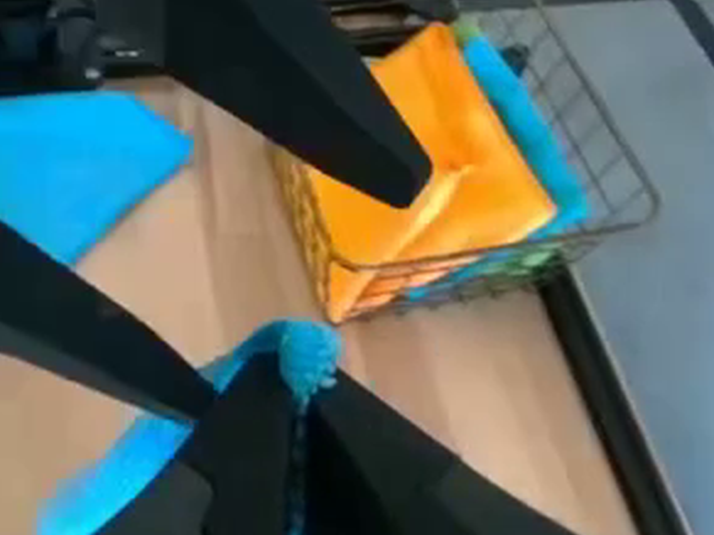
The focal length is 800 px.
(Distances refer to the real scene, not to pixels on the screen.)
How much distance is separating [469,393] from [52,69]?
1.320 feet

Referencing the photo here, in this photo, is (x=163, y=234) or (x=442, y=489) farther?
(x=163, y=234)

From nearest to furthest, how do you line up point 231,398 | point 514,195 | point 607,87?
1. point 231,398
2. point 514,195
3. point 607,87

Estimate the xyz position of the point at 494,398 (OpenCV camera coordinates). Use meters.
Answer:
(0.091, 0.091, 0.578)

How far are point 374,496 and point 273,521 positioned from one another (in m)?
0.011

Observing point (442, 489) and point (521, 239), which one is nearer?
point (442, 489)

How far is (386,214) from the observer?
53.4 centimetres

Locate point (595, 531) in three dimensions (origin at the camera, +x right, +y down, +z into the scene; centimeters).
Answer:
(14.8, 16.9, 54.5)

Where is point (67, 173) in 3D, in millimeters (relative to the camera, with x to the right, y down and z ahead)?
(-221, -73, 581)

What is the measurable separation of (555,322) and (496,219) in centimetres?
10.3

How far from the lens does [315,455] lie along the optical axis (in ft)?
0.287

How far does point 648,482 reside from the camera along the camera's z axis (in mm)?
559

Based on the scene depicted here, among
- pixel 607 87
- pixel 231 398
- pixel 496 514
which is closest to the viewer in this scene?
pixel 496 514

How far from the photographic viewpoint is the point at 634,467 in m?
0.564

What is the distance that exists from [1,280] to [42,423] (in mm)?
440

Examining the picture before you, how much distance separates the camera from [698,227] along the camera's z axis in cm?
185.4

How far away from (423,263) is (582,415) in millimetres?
157

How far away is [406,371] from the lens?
1.875 feet

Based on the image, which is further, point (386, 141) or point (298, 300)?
point (298, 300)

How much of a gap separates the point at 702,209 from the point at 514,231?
1.461m

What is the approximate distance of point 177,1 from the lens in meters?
0.125

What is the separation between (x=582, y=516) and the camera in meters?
0.549

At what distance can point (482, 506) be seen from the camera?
2.77 inches
